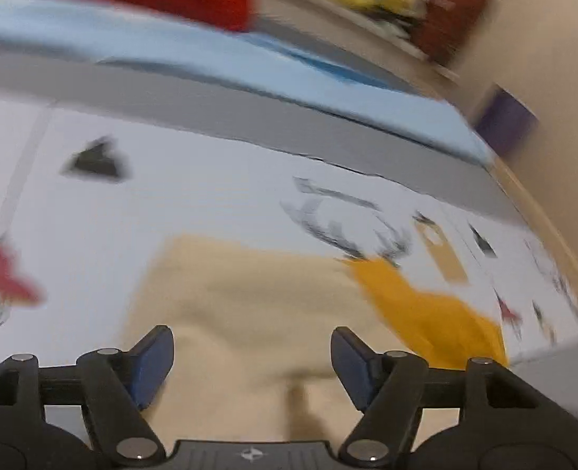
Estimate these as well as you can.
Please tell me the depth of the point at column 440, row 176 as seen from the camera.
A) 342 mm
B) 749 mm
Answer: B)
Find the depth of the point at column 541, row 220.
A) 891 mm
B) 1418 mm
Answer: A)
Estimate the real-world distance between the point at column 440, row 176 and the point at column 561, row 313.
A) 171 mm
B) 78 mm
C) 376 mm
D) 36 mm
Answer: C)
